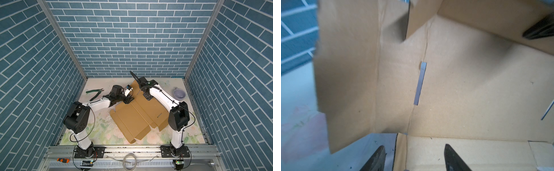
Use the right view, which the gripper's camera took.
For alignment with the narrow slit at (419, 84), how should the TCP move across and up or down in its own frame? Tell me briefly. 11 millimetres to the right and 34 millimetres up, roughly.
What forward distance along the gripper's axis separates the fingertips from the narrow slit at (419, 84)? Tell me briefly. 71 millimetres.
